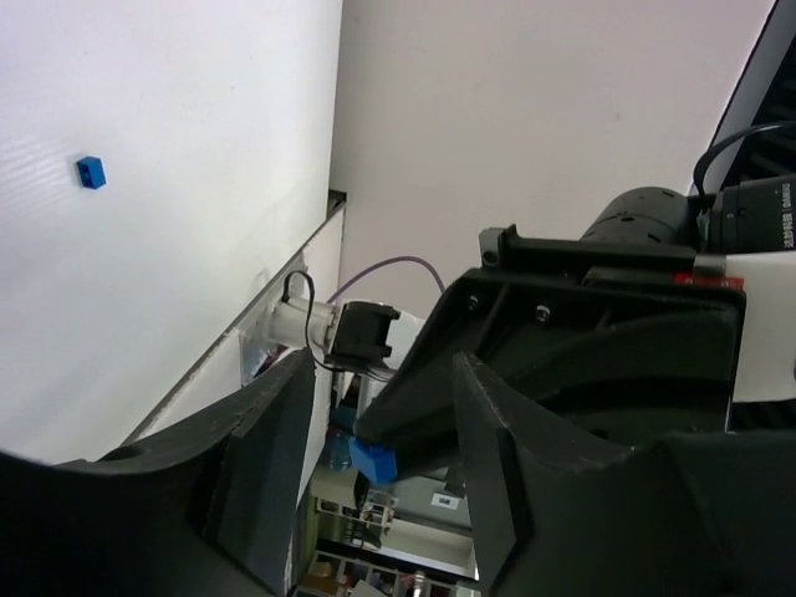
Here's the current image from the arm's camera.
> How far is the small blue brick seen at (x=90, y=167) from the end of the gripper fingers? Measure in inches.
9.2 in from the fingertips.
